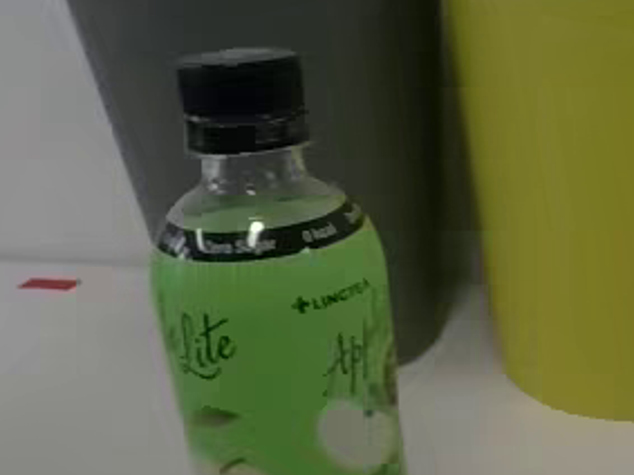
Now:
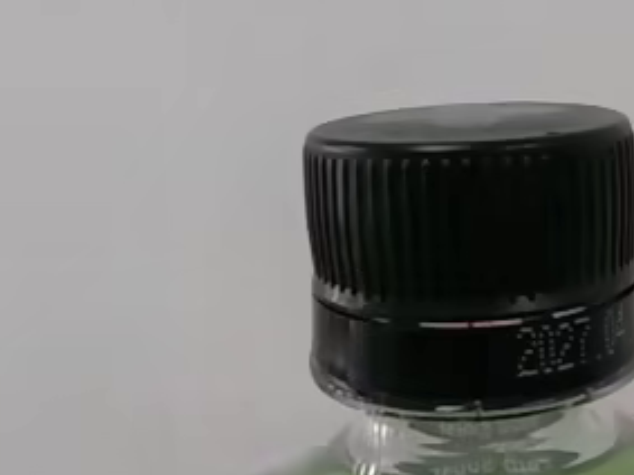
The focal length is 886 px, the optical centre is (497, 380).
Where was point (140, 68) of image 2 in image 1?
out of view
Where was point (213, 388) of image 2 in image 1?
out of view
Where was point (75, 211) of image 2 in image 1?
out of view
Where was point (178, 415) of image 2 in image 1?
out of view
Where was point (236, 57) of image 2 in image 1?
out of view
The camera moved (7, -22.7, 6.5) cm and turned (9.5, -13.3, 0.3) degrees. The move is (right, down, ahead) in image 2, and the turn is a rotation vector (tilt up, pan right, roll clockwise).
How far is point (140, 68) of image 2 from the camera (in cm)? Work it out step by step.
Match in image 1: out of view, so can't triangulate
Estimated depth ≈ 50.5 cm
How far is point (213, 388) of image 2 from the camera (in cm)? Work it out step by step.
Match in image 1: out of view, so can't triangulate
Estimated depth ≈ 57.1 cm
